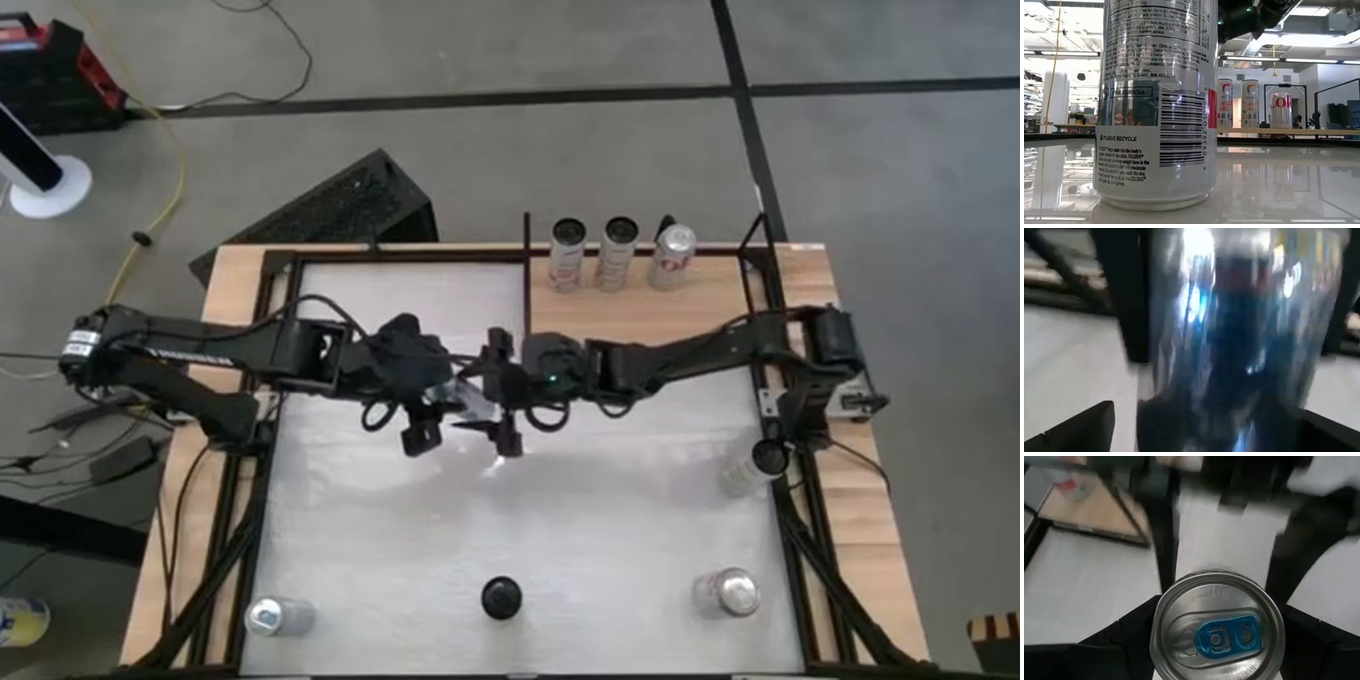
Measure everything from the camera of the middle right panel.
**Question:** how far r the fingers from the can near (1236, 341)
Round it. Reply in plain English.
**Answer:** The distance separating the can near (1236, 341) from the fingertips is 0.05 m.

